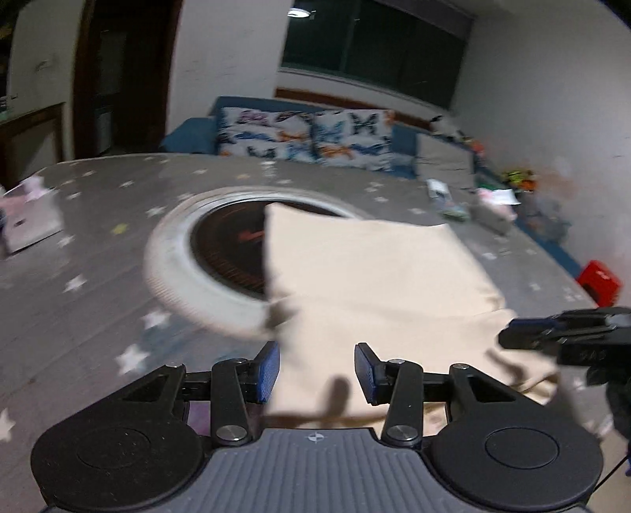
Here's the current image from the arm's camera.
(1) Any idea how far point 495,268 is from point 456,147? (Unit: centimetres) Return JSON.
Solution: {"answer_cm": 230.7}
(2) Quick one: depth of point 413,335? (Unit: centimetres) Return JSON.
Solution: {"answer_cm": 22.3}
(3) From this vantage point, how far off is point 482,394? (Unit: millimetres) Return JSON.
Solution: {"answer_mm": 76}
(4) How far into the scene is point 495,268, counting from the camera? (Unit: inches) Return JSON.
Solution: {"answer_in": 16.0}
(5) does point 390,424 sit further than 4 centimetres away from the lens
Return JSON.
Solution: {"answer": true}
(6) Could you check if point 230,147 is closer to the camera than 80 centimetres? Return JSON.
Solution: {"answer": false}
